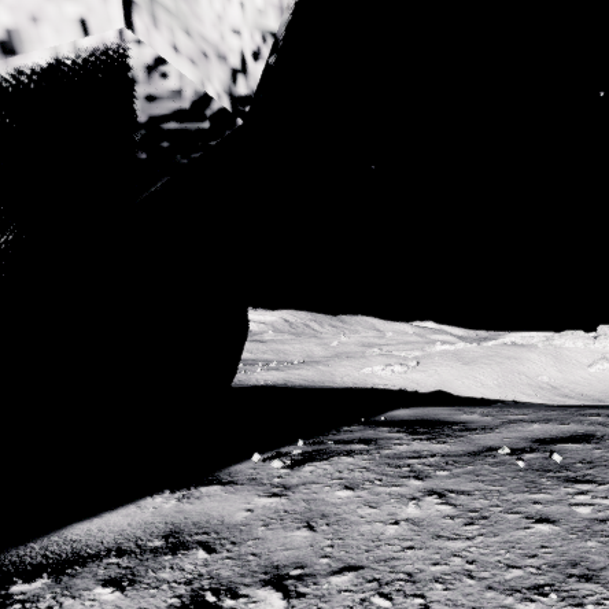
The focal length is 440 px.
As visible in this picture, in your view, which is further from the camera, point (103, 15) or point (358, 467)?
point (358, 467)

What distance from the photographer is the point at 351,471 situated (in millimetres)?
2508

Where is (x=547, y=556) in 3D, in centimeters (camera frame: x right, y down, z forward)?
(75, 77, 130)

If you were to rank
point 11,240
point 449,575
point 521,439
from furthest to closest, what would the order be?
point 521,439 → point 449,575 → point 11,240

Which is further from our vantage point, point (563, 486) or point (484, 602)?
point (563, 486)

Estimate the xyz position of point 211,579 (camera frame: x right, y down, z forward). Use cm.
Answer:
(-29, 89, 145)

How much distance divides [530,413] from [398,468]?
2.01 m

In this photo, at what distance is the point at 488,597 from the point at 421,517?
583 millimetres

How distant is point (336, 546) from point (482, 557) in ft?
1.62

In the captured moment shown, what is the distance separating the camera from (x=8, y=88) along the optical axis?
2.76 feet

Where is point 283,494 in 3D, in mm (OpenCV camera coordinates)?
(-92, 957, 2235)

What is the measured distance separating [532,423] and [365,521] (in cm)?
213

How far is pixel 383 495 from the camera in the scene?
203 centimetres

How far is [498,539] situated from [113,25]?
69.6 inches

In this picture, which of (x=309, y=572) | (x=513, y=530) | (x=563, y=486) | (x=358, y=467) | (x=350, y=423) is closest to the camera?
(x=309, y=572)

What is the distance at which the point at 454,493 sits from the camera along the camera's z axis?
194 cm

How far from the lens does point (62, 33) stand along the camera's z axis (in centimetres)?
82

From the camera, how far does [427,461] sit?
2.52 metres

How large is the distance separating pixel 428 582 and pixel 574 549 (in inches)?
19.2

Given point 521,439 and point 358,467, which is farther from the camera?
point 521,439

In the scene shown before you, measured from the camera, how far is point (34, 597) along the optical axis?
153 cm

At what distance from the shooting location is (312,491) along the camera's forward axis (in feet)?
7.29

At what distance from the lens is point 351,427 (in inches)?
155
